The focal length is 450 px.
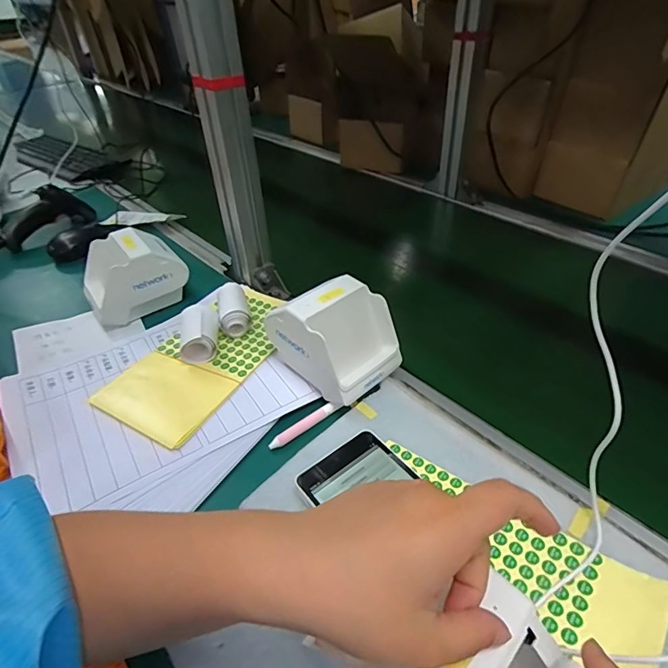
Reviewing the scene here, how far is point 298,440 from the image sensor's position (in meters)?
0.431

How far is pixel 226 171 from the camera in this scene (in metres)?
0.531

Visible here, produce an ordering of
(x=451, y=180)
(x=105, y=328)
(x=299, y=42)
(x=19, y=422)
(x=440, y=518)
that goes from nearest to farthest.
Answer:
(x=440, y=518), (x=19, y=422), (x=105, y=328), (x=451, y=180), (x=299, y=42)

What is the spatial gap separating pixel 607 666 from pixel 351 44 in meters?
0.891

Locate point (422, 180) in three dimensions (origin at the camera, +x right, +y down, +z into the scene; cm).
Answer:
(17.5, -30.6, 89.9)

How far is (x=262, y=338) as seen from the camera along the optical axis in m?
0.533

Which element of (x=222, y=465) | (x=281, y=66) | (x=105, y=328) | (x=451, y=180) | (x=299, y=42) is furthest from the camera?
(x=281, y=66)

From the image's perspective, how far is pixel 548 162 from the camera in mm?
771

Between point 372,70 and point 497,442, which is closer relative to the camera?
point 497,442

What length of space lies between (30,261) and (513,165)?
0.826 meters

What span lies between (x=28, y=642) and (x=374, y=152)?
92.5cm

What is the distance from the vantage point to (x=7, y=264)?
2.388ft

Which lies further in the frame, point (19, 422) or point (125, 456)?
point (19, 422)

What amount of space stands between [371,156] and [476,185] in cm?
25.0

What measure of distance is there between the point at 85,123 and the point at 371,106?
64.20 inches

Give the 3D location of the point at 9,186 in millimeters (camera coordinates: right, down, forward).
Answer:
(-680, -308, 944)

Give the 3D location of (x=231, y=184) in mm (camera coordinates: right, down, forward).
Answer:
(-123, -180, 545)

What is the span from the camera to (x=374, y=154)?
0.939 metres

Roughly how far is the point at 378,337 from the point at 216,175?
27.7 cm

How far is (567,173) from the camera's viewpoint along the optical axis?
75.7 centimetres

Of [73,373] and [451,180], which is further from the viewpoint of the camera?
[451,180]

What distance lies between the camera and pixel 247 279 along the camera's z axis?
2.059 feet

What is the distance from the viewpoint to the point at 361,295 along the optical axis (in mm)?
466
